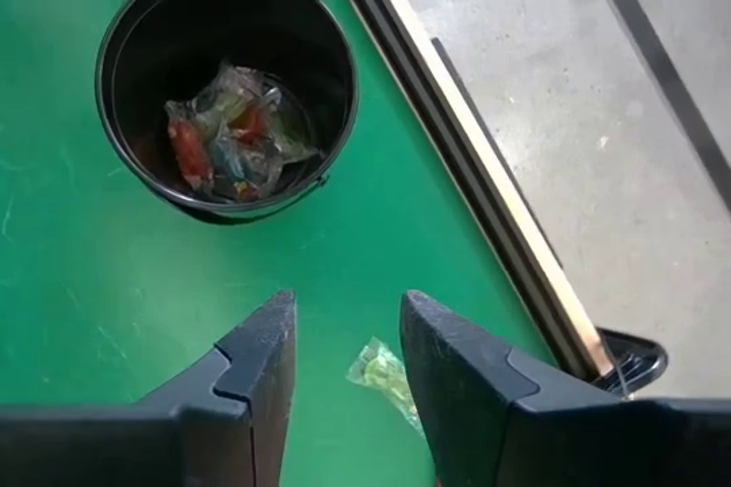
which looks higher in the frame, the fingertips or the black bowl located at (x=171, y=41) the black bowl located at (x=171, y=41)
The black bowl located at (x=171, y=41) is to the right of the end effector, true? no
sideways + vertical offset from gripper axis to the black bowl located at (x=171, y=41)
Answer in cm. left: 10.7 centimetres; up: 7.7 centimetres
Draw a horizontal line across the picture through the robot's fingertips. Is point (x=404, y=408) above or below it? below
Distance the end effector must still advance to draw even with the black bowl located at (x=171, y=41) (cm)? 22.1 centimetres
